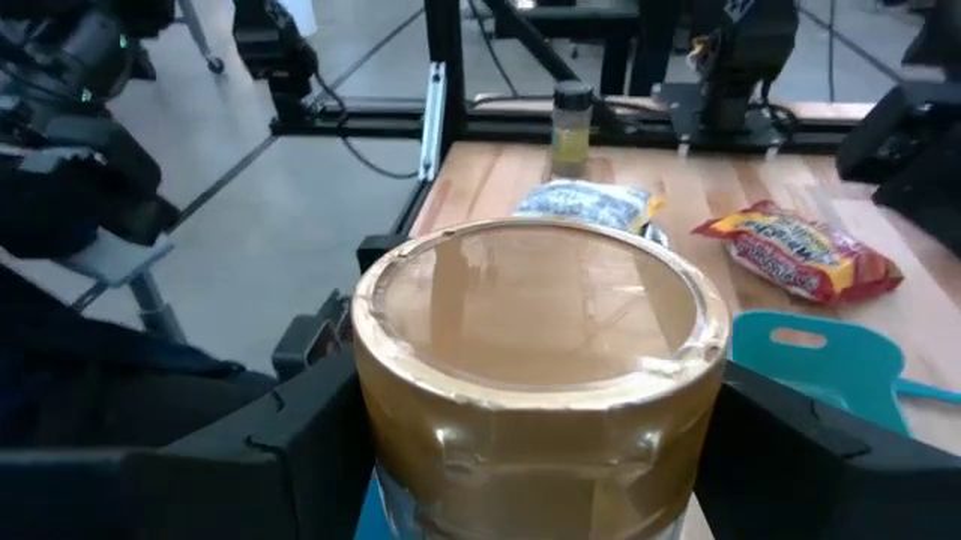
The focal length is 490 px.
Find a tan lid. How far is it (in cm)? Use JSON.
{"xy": [526, 314], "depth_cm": 9.1}
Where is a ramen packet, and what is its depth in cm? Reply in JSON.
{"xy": [799, 252], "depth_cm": 40.0}
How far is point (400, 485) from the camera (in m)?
0.077
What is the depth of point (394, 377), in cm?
6.7
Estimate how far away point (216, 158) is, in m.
2.554
